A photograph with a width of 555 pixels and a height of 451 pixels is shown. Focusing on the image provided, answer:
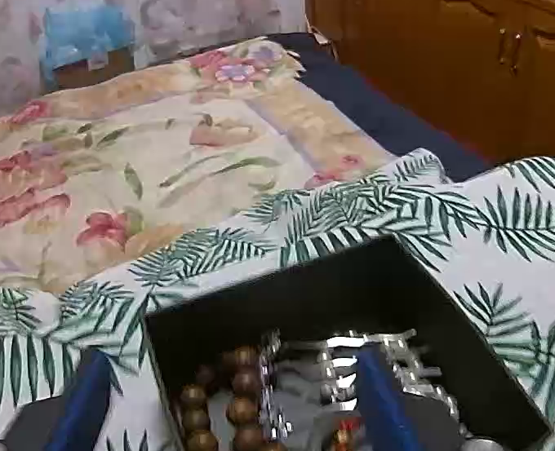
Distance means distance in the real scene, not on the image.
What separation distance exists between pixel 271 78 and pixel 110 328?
1.08 metres

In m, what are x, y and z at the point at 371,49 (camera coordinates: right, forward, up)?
(0.375, 1.851, 0.683)

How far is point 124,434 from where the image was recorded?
8.76 inches

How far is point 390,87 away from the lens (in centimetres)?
184.9

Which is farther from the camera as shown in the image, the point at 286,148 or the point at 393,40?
the point at 393,40

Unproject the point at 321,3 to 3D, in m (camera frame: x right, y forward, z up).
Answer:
(0.204, 2.039, 0.966)

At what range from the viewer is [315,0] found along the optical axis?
206.8cm

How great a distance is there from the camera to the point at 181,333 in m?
0.22

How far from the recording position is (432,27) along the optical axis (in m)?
1.51

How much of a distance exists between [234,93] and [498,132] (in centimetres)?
81.7

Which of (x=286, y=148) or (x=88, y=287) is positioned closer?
(x=88, y=287)

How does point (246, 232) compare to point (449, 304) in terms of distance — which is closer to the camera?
point (449, 304)

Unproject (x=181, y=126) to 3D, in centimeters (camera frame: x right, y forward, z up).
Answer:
(-20.9, 107.6, 21.8)

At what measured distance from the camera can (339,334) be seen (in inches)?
9.99

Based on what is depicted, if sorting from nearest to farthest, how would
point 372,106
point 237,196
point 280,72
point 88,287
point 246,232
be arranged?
point 88,287
point 246,232
point 237,196
point 372,106
point 280,72

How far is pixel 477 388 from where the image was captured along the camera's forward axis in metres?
0.20

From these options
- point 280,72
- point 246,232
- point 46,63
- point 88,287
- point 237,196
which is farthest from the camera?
point 46,63

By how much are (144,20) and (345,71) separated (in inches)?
39.64

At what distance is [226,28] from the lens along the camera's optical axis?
2.00 m

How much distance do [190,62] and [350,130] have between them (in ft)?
1.83

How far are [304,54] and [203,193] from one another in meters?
0.67

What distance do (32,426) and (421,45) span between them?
1732 mm

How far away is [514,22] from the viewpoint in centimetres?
121.0
